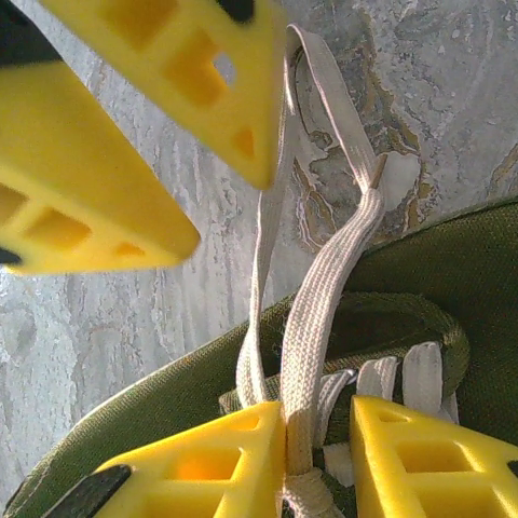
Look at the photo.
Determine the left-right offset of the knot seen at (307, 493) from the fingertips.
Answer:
Left: 0.3 cm
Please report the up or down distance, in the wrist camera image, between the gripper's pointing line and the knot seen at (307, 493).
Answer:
Down: 1.3 cm
